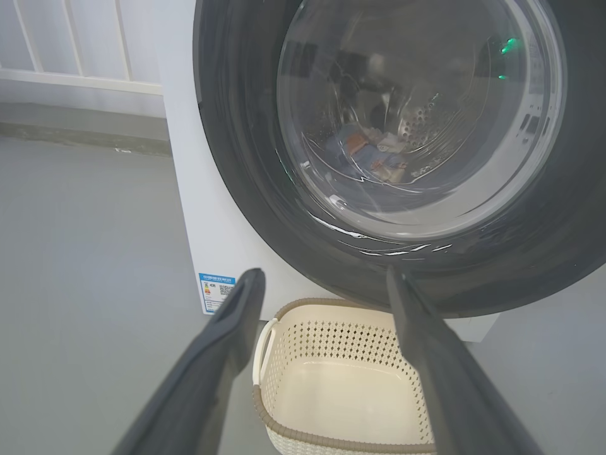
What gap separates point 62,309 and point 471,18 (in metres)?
0.842

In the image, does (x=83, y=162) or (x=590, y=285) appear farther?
(x=83, y=162)

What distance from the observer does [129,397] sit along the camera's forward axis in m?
0.523

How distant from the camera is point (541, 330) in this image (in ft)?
2.105

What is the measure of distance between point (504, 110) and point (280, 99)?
27.7 cm

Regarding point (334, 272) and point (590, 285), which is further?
point (590, 285)

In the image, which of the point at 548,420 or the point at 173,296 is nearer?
the point at 548,420

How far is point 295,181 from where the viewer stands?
16.16 inches

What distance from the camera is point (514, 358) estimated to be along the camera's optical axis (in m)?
0.586

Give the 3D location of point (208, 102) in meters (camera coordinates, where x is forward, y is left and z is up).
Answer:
(0.362, 0.107, 0.143)

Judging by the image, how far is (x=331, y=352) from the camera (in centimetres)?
58.1

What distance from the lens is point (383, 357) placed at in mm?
568

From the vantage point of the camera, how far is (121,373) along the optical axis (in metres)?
0.555

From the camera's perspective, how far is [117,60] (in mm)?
1052

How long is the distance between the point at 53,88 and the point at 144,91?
396 millimetres

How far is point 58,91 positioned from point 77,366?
1.111m

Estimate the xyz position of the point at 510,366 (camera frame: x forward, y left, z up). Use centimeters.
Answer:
(57.1, -40.7, -27.4)
